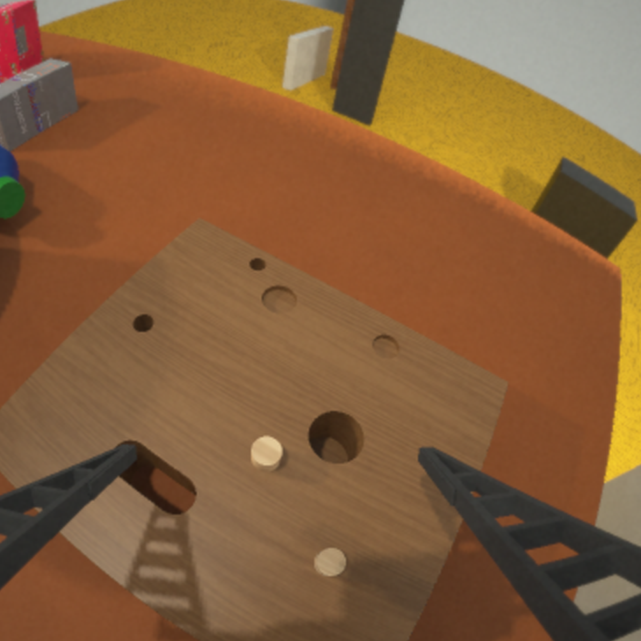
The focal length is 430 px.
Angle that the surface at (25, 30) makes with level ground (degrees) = 90°
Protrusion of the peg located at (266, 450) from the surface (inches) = 0.4 inches
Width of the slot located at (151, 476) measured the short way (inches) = 0.7 inches
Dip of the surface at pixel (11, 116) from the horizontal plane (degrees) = 90°
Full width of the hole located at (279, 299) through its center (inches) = 0.8 inches
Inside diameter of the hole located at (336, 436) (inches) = 1.0 inches
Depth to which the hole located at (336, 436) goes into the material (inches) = 1.4 inches
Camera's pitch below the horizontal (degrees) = 53°
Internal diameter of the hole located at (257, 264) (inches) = 0.4 inches
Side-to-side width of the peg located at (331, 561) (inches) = 0.5 inches
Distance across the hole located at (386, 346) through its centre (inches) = 0.6 inches
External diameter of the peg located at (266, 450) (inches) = 0.5 inches
